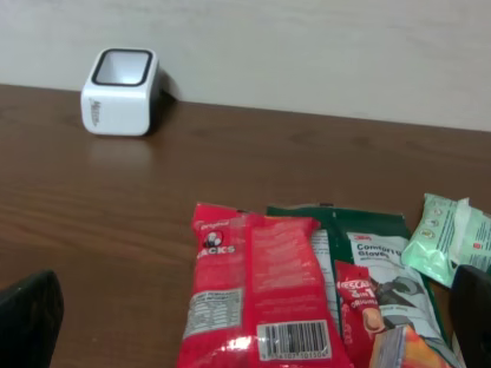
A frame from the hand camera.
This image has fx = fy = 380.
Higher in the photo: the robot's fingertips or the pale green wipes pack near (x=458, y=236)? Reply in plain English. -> The pale green wipes pack near (x=458, y=236) is higher in the photo.
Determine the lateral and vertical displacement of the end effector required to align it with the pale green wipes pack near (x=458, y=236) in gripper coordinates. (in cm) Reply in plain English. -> Go 18.1 cm right and 12.7 cm down.
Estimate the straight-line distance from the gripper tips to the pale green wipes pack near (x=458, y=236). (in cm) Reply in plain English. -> Close to 30.4 cm.
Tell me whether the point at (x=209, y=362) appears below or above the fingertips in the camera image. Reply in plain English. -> In the camera image, the point at (x=209, y=362) is below the fingertips.
